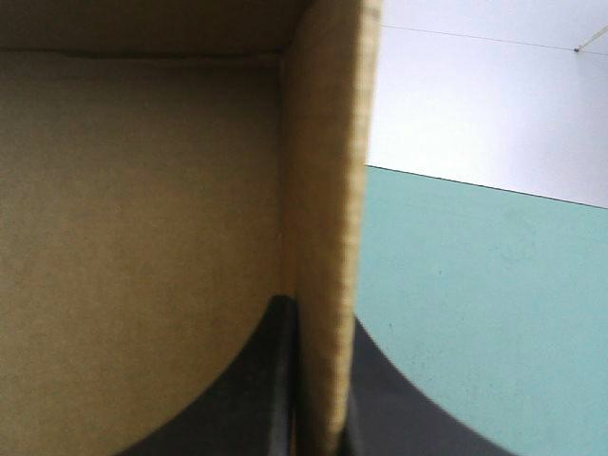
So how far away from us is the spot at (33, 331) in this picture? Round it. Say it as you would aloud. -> Eighteen centimetres.
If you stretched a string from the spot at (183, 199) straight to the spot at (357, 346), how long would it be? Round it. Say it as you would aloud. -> Eleven centimetres.
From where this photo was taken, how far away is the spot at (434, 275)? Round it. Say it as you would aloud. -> Fifty-three centimetres.
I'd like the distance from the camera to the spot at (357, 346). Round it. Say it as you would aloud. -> Nine centimetres.
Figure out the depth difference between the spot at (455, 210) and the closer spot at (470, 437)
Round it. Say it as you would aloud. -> Fifty-two centimetres.
